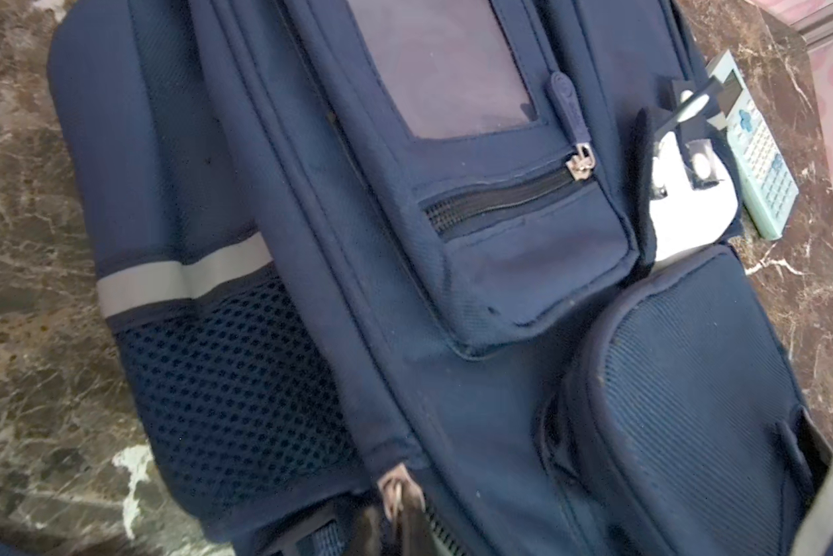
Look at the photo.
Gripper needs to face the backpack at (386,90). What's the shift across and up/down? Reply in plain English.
0.0 in to the left and 2.9 in up to line up with the backpack.

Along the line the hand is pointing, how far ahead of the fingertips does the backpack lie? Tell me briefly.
3.4 in along the approach axis.

